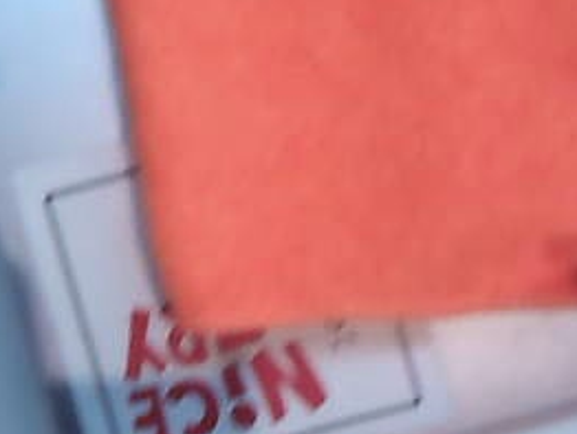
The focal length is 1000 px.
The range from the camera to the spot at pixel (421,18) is 237 mm.
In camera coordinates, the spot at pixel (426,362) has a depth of 258 mm.
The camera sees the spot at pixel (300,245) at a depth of 232 mm.
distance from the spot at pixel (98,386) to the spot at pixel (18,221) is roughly 46 mm
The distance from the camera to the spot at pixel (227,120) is 228 mm.
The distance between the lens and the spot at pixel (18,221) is 243 mm.
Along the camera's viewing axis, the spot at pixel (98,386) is 248 mm out.
